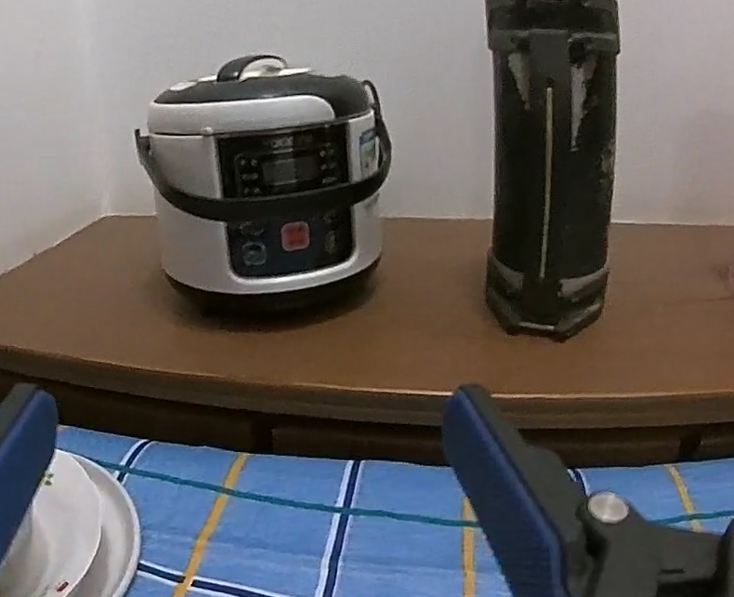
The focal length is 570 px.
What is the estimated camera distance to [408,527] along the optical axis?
33.8 cm

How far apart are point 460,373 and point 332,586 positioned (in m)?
0.185

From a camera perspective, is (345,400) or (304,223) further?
(304,223)

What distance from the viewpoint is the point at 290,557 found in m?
0.314

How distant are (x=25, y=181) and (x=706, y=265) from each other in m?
0.842

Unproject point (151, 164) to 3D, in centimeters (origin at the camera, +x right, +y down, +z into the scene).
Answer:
(-17.9, -11.2, 44.3)

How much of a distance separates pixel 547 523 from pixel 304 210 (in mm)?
381

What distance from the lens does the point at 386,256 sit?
0.639m

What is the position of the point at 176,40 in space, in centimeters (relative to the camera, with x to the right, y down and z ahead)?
(-25.3, -35.4, 68.9)

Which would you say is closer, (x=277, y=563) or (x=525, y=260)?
(x=277, y=563)

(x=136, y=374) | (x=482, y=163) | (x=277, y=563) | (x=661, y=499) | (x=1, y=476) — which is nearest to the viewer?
(x=1, y=476)

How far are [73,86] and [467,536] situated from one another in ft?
2.437

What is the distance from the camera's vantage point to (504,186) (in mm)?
457

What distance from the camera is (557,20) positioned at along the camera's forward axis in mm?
361

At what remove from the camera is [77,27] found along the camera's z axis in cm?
67.2

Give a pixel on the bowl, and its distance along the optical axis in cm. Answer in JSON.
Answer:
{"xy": [62, 520], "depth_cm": 28.8}

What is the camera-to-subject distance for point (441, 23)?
25.72 inches

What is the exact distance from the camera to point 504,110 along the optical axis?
437 mm
